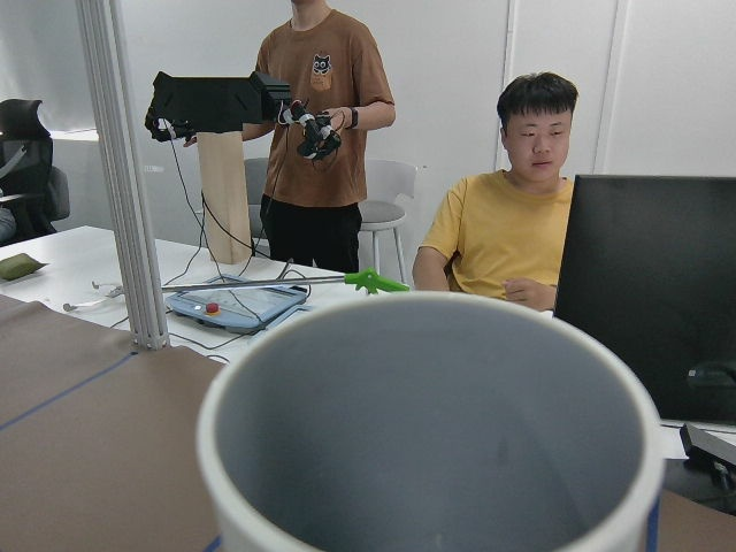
How much distance separates the camera from the spot at pixel (375, 185)? Tell me briefly.
The spot at pixel (375, 185) sits about 251.3cm away.
distance from camera to the spot at pixel (557, 458)? Tell me briefly.
It's 12.0cm away.
How far away does the spot at pixel (73, 514) sit from the point where this was shot? Tell me briefly.
The spot at pixel (73, 514) sits about 58.6cm away.
Let me check the distance from the spot at pixel (529, 206) to the spot at pixel (557, 458). Tell me briefly.
About 143.6cm, straight-line.
The spot at pixel (133, 189): less than 30cm from camera? Reply YES or NO.
NO
